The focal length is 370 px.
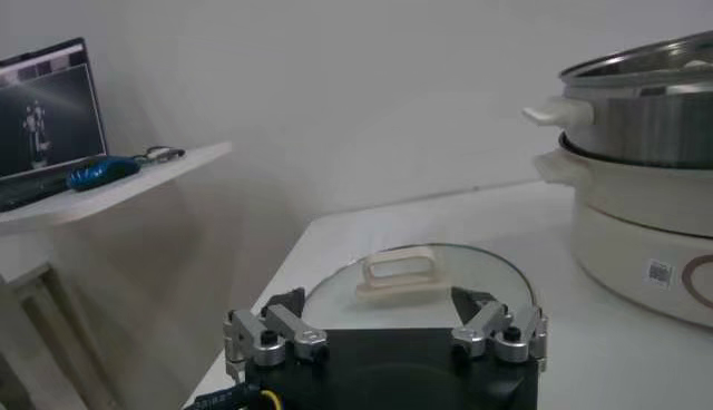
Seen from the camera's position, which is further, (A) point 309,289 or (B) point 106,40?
(B) point 106,40

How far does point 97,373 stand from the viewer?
3.690ft

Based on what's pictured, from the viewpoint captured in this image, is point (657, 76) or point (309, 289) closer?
point (657, 76)

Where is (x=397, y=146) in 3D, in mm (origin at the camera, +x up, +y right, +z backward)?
(124, 75, -736)

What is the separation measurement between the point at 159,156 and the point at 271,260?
363 mm

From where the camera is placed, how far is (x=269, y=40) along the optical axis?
27.65 inches

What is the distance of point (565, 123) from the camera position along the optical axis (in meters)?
0.336

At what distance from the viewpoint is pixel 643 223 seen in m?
0.313

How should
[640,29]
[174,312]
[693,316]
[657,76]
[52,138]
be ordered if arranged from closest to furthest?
[657,76]
[693,316]
[640,29]
[52,138]
[174,312]

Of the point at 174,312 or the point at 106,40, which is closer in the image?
the point at 106,40

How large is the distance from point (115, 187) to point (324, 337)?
406 mm

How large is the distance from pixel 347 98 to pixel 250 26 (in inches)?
9.05

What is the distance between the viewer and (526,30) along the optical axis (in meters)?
0.627

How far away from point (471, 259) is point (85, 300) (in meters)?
1.089

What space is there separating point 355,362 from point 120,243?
0.995 m

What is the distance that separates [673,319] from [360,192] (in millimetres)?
553

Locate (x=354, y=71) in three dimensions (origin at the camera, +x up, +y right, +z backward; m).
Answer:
(0.260, -0.010, -0.697)

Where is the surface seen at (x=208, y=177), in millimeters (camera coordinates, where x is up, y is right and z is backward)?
(70, -343, -828)

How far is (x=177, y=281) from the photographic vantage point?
95.0cm

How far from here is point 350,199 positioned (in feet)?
2.604

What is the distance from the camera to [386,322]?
415 millimetres

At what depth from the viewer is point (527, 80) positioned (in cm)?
65.5

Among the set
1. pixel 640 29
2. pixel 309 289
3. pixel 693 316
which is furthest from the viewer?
pixel 640 29
